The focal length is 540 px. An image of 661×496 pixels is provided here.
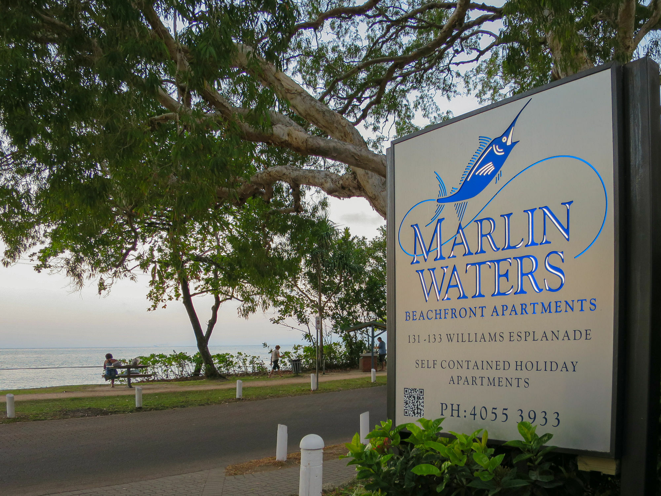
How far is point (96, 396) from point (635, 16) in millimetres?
18701

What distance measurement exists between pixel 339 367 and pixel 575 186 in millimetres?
28326

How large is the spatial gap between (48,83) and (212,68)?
1.99m

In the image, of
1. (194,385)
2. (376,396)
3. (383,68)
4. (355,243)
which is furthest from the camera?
(355,243)

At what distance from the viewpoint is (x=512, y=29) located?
920 centimetres

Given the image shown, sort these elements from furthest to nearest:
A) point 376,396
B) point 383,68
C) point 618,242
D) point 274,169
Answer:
point 376,396
point 383,68
point 274,169
point 618,242

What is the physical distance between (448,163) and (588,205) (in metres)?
1.06

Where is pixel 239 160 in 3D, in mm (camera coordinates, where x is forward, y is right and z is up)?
(10609, -1785, 1713)

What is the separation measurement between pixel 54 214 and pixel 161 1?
11655 mm

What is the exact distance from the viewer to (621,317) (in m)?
2.75

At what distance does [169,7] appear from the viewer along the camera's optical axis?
6.98m

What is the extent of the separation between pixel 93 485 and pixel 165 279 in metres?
18.2

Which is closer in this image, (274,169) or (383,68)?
(274,169)

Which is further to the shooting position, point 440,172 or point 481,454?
point 440,172

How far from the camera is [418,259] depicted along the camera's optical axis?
3.81m

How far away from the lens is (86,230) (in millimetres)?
12977

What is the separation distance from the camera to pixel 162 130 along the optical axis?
9.45 meters

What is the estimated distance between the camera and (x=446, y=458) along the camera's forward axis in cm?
302

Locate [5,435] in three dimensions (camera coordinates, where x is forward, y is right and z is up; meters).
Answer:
(10.94, -6.59, -3.80)

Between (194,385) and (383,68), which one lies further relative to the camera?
(194,385)

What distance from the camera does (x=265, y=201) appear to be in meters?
13.7

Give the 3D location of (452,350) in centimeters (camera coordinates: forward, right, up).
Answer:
(355, 81, -67)

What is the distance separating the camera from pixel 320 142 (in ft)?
30.7
